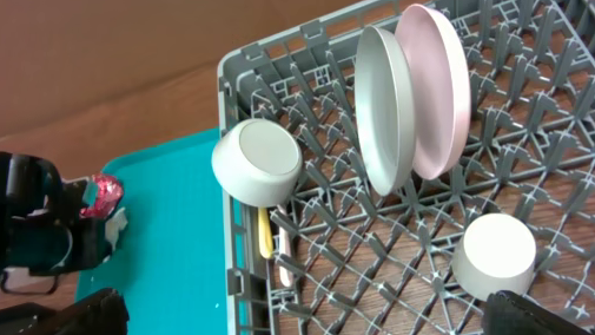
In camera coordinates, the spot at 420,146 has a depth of 43.1 cm.
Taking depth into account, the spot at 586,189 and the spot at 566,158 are 10.5 cm apart.
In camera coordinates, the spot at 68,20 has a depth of 63.1 cm.
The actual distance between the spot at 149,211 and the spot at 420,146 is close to 44.5 cm.
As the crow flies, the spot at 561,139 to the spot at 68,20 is 72.0 cm.
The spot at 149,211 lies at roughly 63.5 cm from the camera.
